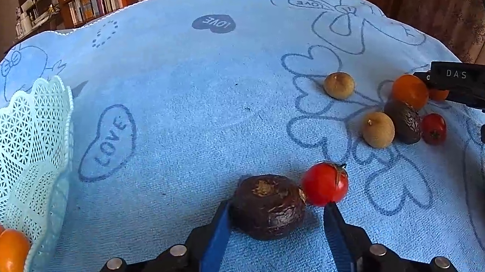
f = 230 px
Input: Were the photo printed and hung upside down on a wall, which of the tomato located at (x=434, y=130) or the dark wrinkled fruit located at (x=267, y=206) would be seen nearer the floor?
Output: the tomato
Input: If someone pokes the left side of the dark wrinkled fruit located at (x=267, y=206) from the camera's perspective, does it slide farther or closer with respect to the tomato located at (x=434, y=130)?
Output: closer
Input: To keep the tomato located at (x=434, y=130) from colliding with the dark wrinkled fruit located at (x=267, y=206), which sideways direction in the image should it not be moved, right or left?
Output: left
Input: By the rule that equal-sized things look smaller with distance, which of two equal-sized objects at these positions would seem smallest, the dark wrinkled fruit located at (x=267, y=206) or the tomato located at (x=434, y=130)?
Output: the tomato
